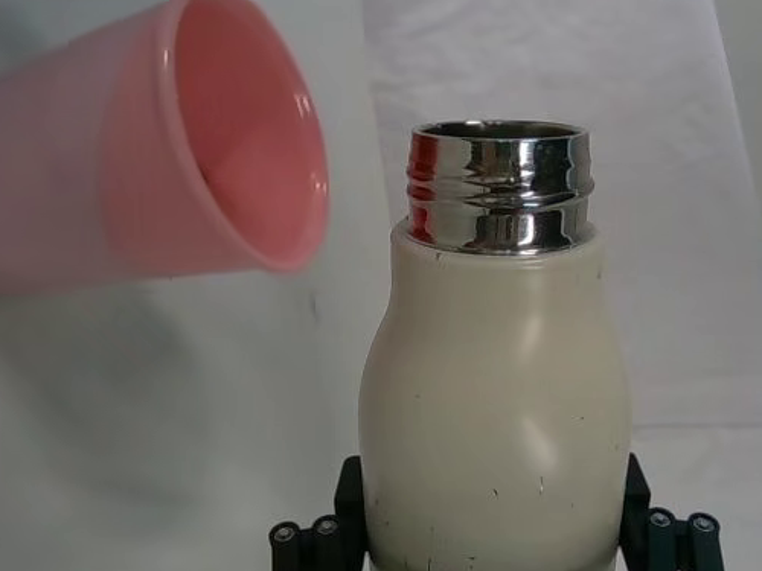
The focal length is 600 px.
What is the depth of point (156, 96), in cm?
10.6
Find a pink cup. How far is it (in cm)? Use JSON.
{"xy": [151, 148], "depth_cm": 10.9}
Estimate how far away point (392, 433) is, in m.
0.139
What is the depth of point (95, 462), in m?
0.179
